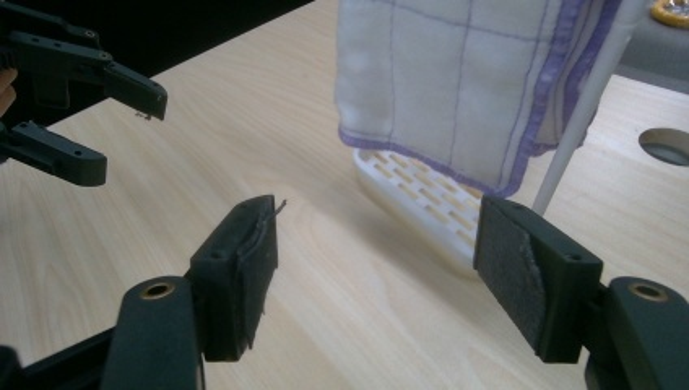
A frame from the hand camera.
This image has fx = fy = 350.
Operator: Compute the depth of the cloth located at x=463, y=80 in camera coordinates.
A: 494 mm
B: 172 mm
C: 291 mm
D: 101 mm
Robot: B
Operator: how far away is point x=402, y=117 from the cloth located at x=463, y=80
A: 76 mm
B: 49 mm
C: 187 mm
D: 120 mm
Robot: B
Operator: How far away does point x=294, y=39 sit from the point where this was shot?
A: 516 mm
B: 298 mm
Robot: A
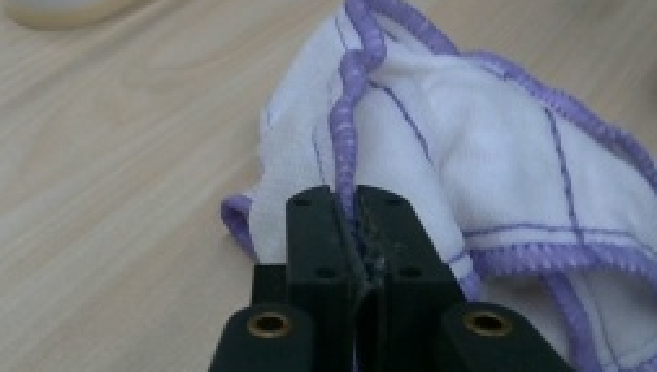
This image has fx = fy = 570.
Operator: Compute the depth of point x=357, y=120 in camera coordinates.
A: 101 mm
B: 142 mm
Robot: B
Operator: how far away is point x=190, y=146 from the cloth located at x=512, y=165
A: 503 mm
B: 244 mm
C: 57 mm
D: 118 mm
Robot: D
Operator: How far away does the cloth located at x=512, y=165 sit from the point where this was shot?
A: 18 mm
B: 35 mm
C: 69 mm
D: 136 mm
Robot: D
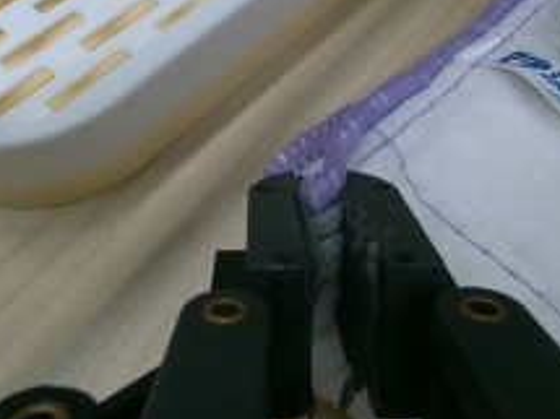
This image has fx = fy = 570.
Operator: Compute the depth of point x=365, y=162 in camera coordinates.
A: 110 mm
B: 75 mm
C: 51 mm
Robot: A
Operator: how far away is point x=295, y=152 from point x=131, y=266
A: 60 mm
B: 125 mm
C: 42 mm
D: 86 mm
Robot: C
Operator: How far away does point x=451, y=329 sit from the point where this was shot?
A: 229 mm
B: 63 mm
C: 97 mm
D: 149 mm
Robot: B
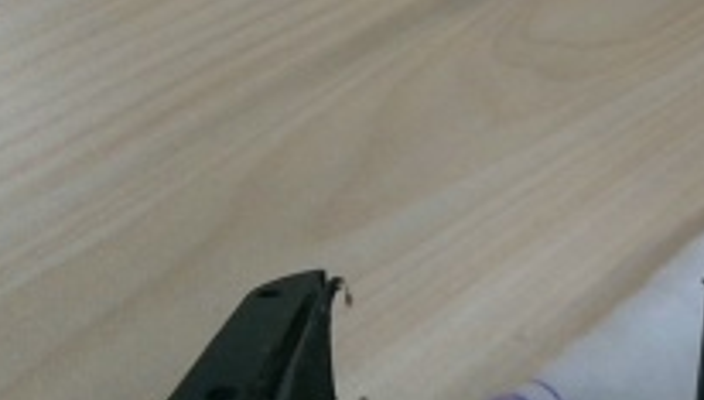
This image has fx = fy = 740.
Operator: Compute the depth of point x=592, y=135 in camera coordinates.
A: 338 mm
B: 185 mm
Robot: B
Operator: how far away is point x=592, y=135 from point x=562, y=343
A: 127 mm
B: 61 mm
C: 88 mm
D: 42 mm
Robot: B
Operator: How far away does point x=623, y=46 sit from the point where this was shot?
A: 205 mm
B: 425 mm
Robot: A
